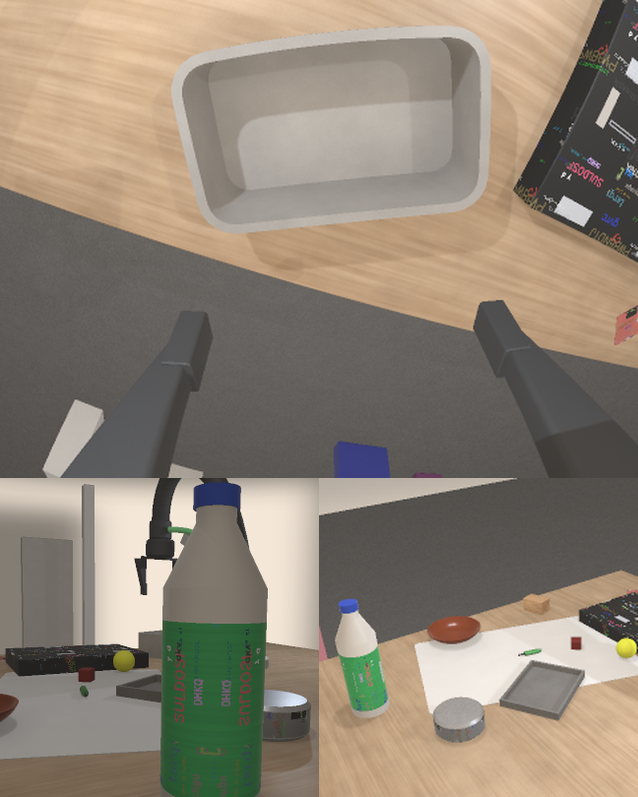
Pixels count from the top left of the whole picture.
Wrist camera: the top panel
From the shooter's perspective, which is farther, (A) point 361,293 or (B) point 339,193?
(A) point 361,293

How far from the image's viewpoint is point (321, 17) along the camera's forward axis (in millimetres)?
211

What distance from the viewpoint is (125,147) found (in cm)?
25.3

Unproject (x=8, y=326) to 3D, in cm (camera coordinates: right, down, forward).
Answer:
(-123.7, 34.6, 120.2)

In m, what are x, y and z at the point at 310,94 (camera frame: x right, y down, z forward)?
(-0.006, -0.090, 0.233)

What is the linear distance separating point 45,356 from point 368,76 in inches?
64.82

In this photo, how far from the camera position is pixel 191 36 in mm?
216

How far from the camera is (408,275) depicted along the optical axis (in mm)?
305

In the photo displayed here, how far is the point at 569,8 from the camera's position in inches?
7.73

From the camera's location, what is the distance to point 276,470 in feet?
5.331

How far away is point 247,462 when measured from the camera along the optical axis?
159.0 centimetres

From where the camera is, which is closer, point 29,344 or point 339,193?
point 339,193

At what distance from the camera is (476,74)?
18.3 cm

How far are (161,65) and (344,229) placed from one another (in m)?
0.171

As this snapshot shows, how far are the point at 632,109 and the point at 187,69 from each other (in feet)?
0.924

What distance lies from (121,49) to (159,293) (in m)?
0.976
